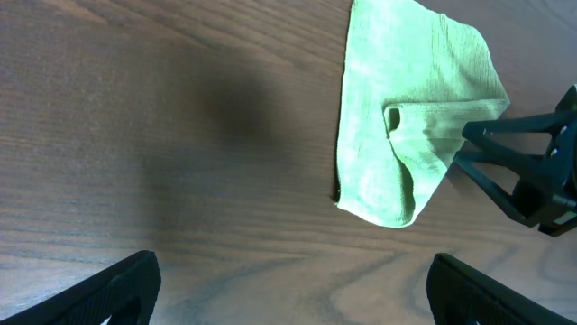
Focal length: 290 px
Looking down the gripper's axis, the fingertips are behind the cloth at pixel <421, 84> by 0.289 m.
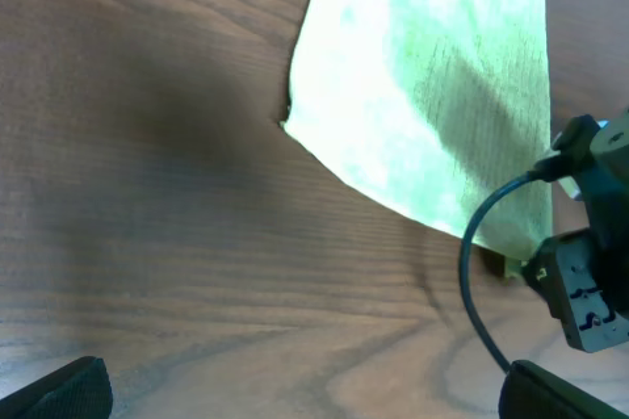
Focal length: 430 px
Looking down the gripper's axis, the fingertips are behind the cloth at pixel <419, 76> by 0.279 m.
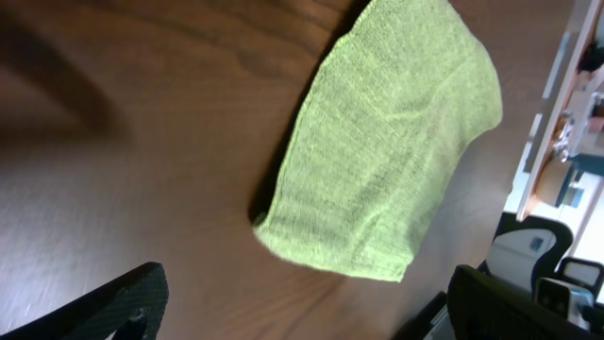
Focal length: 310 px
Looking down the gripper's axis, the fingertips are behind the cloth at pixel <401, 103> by 0.187 m.
